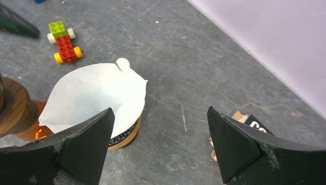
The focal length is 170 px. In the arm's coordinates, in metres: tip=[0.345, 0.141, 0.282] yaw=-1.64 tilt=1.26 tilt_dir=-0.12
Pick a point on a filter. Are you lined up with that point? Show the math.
Filter: at (96, 92)
Spot straight below the gripper: (144, 140)
Offset right in the picture: about -0.071 m
Offset up in the picture: about 0.034 m
Picture right, in the arm's axes = (cos(yaw), sin(yaw)) = (cos(-1.64), sin(-1.64)) = (-0.069, -0.998)
Picture up, in the arm's axes = (-sin(yaw), cos(yaw)) = (0.998, -0.069)
Move = offset right * picture right + offset up * picture up = -0.071 * (-0.069, -0.998) + 0.034 * (0.998, -0.069) = (0.039, 0.069) m
New position = tip + move = (0.345, 0.141) + (0.039, 0.069) = (0.384, 0.210) m
Distance to move = sqrt(0.039^2 + 0.069^2) = 0.079 m
Lined up (within 0.02 m)? 0.079 >= 0.02, so no
